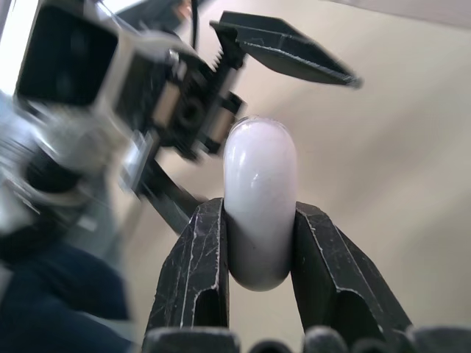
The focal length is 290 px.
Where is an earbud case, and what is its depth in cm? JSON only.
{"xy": [260, 199], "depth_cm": 7.5}
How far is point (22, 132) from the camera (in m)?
0.230
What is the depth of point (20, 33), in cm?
10.1
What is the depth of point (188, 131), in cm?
15.3
